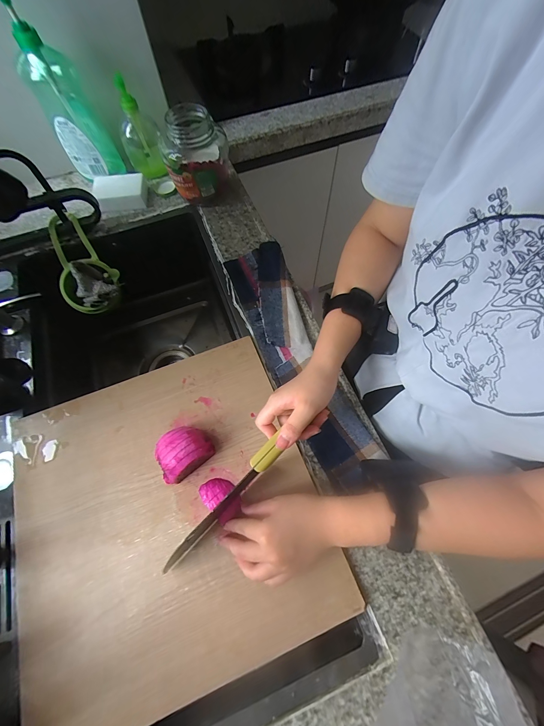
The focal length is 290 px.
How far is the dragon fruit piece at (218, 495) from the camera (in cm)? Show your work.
Edge pixels: (209, 480), (233, 518)
Physical size ≈ 5.9 cm
Size in the image = √((233 − 209)² + (518 − 480)²) = 45 px
Depth = focal length × physical size ÷ size in the image = 290 × 5.9 ÷ 45 = 38.0 cm
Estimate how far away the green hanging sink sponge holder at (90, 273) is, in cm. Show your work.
Edge pixels: (72, 214), (90, 315)
Physical size ≈ 21.5 cm
Size in the image = √((90 − 72)² + (315 − 214)²) = 103 px
Depth = focal length × physical size ÷ size in the image = 290 × 21.5 ÷ 103 = 60.5 cm
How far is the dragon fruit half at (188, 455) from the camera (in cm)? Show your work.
Edge pixels: (163, 477), (212, 438)
Physical size ≈ 8.4 cm
Size in the image = √((212 − 163)² + (477 − 438)²) = 63 px
Depth = focal length × physical size ÷ size in the image = 290 × 8.4 ÷ 63 = 38.7 cm
